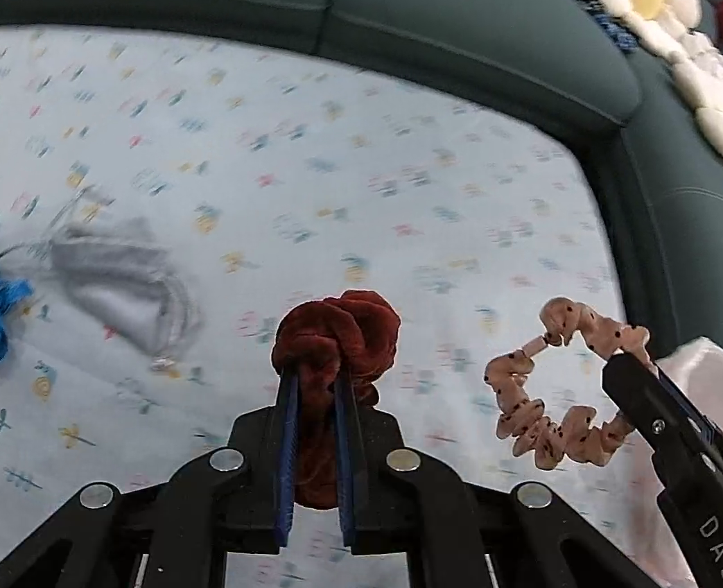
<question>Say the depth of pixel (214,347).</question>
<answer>21.8 centimeters</answer>
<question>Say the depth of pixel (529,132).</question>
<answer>38.8 centimeters</answer>
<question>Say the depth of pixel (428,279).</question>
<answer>27.7 centimeters</answer>
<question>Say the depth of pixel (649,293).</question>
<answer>68.2 centimeters</answer>
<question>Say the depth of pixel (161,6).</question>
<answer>54.3 centimeters</answer>
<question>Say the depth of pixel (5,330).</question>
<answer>17.7 centimeters</answer>
